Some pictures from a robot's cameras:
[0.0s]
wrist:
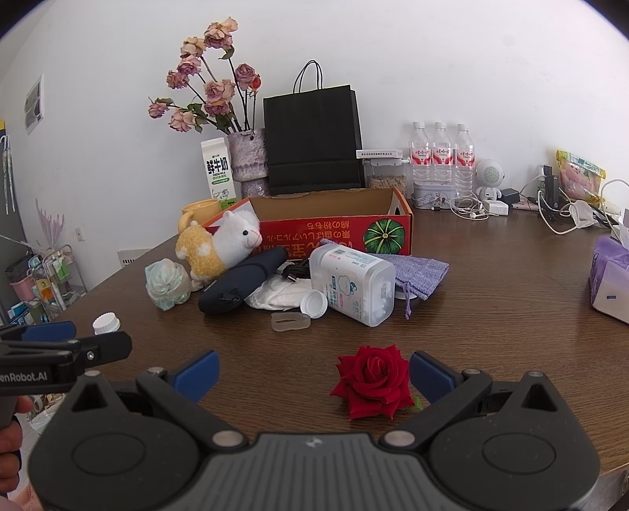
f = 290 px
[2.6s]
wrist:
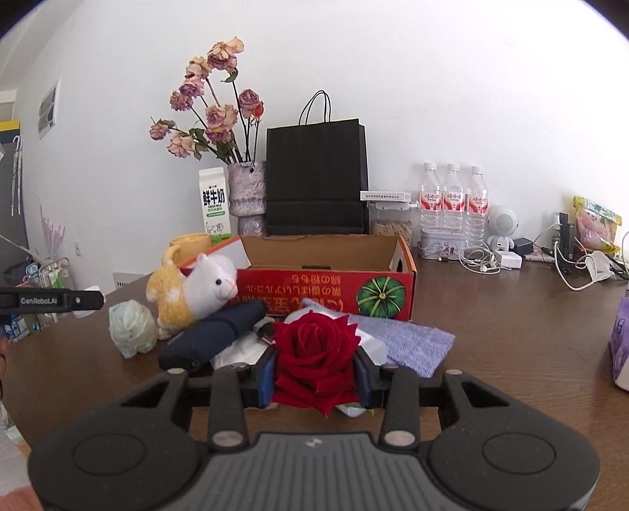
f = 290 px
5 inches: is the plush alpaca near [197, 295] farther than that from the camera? Yes.
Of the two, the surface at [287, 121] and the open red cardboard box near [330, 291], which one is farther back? surface at [287, 121]
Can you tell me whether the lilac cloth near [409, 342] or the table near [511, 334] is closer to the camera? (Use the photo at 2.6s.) lilac cloth
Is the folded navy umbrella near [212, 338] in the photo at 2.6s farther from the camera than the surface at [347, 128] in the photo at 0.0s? No.
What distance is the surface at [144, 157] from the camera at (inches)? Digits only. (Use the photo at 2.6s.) 37.3
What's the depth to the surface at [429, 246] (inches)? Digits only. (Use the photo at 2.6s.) 24.8
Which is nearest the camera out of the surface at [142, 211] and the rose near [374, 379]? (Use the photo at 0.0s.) rose near [374, 379]
